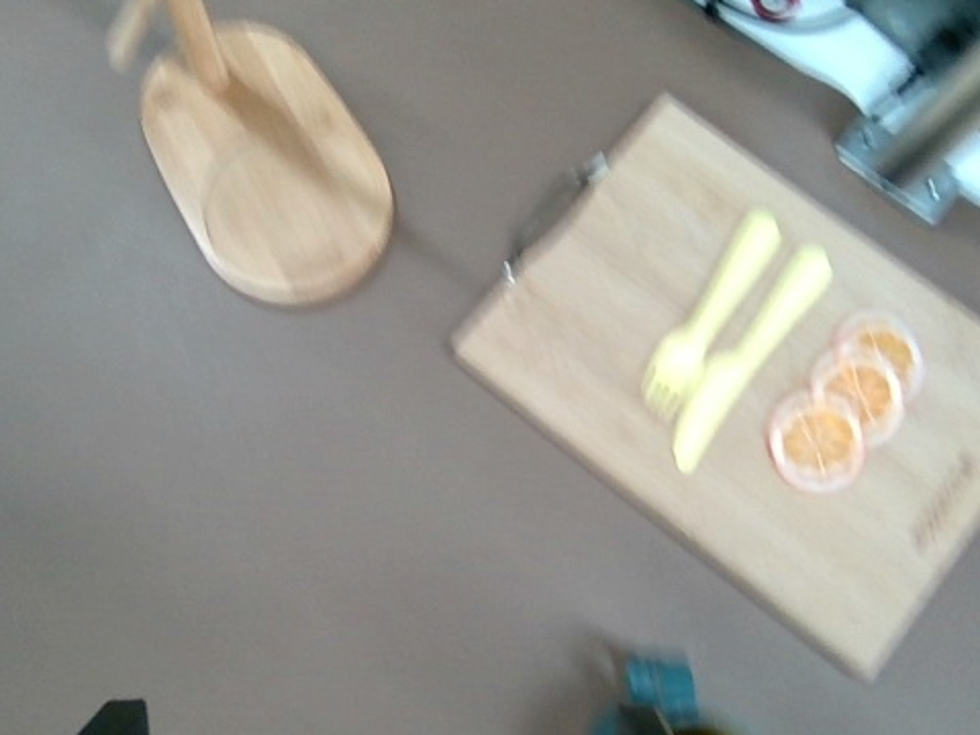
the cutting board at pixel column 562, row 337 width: 33.0 cm
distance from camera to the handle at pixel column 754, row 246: 52.1 cm
